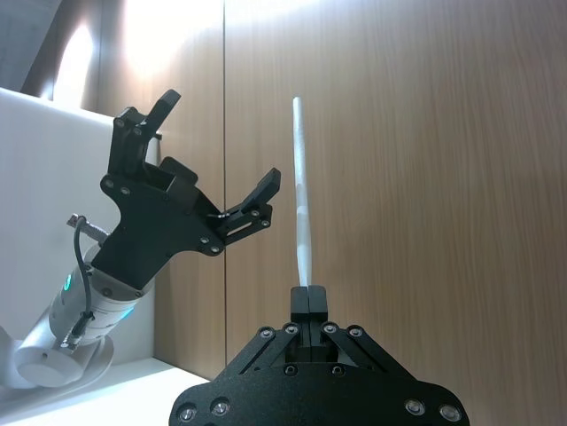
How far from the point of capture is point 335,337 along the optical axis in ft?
0.462

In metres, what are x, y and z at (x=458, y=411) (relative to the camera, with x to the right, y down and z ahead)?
(0.048, 0.055, 0.095)

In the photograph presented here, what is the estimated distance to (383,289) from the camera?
51.4 centimetres

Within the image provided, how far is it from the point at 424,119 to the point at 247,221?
361mm

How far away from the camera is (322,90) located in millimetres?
616

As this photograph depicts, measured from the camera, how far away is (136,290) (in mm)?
272

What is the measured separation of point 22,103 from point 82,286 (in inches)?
29.00

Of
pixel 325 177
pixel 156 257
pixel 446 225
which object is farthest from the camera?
pixel 325 177

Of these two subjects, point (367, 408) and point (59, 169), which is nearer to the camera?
point (367, 408)

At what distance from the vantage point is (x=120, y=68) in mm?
1352

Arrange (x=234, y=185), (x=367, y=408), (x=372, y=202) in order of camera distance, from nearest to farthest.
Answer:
(x=367, y=408)
(x=372, y=202)
(x=234, y=185)

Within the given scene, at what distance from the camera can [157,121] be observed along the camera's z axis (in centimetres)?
19.7

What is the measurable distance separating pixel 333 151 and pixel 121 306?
1.392 feet

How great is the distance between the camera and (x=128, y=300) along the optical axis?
0.268m

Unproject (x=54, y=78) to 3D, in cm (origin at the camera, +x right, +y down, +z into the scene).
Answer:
(-145.8, -85.0, 217.6)

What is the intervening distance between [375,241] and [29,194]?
75.4 cm

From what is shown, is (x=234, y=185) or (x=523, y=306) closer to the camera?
(x=523, y=306)

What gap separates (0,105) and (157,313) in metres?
0.645

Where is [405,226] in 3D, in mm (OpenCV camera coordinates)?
(171, 19, 496)

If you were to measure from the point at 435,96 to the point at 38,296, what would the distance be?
88.5cm

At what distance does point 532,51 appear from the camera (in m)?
0.395

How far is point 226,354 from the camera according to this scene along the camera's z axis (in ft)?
2.545

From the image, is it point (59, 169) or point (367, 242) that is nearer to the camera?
point (367, 242)
